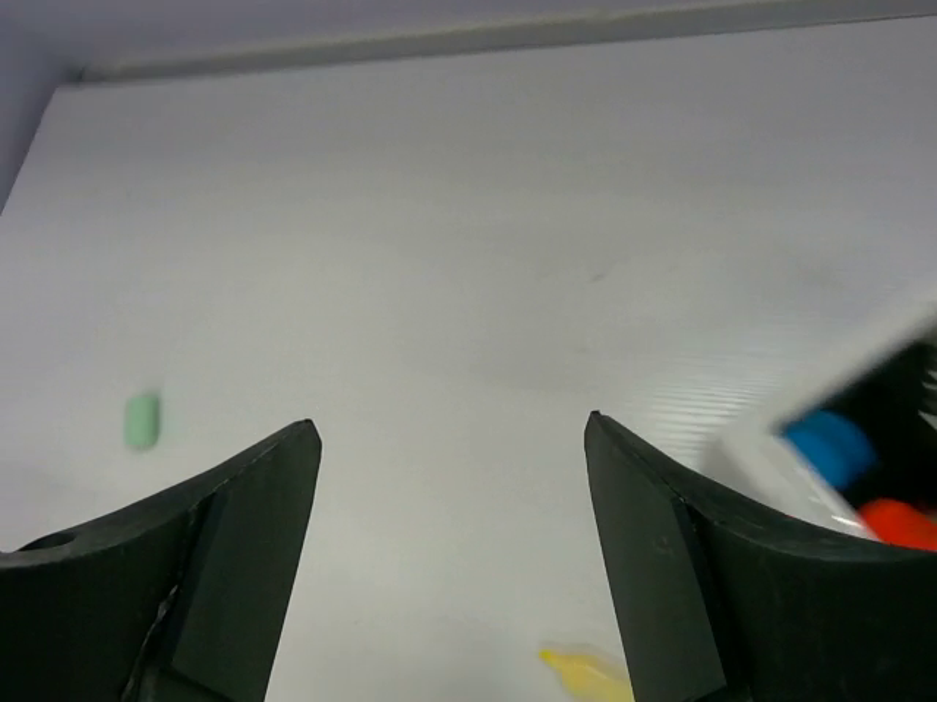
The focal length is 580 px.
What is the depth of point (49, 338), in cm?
52.8
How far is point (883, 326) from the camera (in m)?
0.316
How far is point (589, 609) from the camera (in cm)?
32.2
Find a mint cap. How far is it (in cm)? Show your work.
Pixel: (141, 421)
Opposite edges: (140, 451), (144, 394)
Span in pixels = √((144 - 140)² + (451 - 394)²) = 57 px
Actual span ≈ 4.6 cm
Distance = focal length · actual span / span in pixels = 580 · 4.6 / 57 = 46.8 cm
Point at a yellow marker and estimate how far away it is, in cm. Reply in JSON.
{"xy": [586, 673], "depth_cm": 30.7}
